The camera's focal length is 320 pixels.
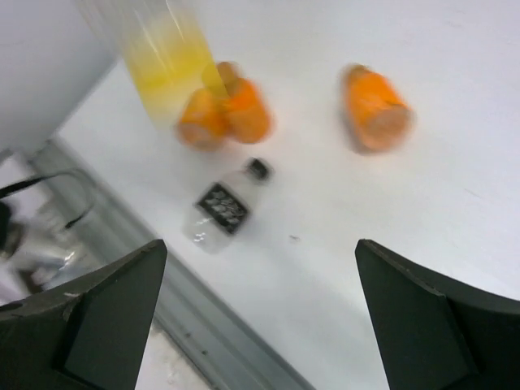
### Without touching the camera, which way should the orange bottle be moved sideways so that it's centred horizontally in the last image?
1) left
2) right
1) left

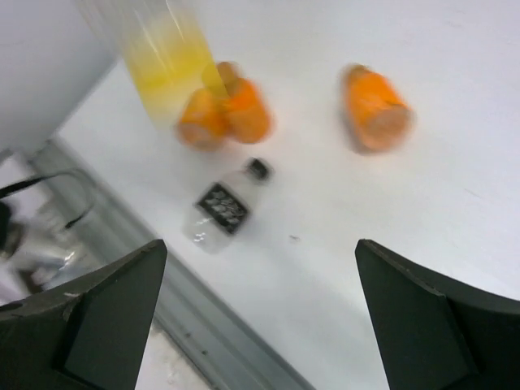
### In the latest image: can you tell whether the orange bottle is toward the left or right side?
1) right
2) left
1) right

